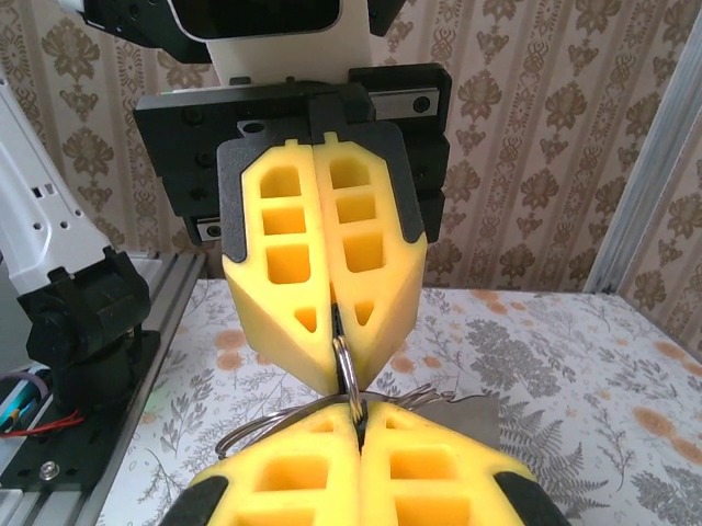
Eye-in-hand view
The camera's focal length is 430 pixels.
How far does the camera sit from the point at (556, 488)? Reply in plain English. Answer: From the viewpoint of this photo, the point at (556, 488) is 15.2 inches away.
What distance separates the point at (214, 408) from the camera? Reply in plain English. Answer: The point at (214, 408) is at a depth of 16.8 inches.
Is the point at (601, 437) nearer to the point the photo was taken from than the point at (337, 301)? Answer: no
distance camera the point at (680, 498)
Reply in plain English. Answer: The distance from the camera to the point at (680, 498) comes out to 15.4 inches.
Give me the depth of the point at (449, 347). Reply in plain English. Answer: The camera sees the point at (449, 347) at a depth of 21.9 inches.
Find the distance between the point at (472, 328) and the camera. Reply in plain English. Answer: The photo places the point at (472, 328) at a depth of 23.7 inches.
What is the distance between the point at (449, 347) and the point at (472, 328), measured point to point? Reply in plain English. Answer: distance from the point at (449, 347) to the point at (472, 328) is roughly 2.5 inches
